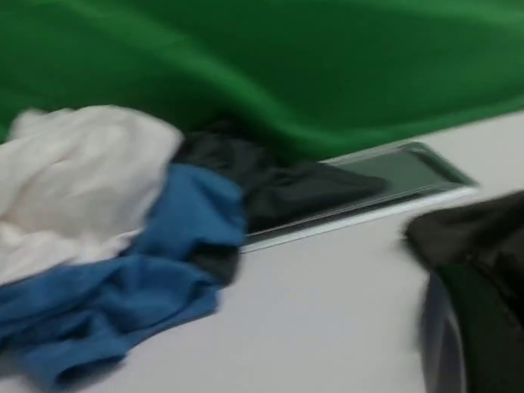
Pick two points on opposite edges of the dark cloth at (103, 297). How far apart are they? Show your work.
Physical size ≈ 20.2 cm
Edge pixels: (18, 356), (240, 205)
Size in the image = sqrt((240 - 18)^2 + (356 - 205)^2) = 268 px
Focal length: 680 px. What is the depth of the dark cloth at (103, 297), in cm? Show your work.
Depth = focal length * physical size / size in the image = 680 * 20.2 / 268 = 51.3 cm
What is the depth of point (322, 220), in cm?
59.2
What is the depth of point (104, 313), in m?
0.483
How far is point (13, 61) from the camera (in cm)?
61.2
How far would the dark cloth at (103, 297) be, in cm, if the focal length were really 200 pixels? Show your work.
Depth = focal length * physical size / size in the image = 200 * 20.2 / 268 = 15.1 cm
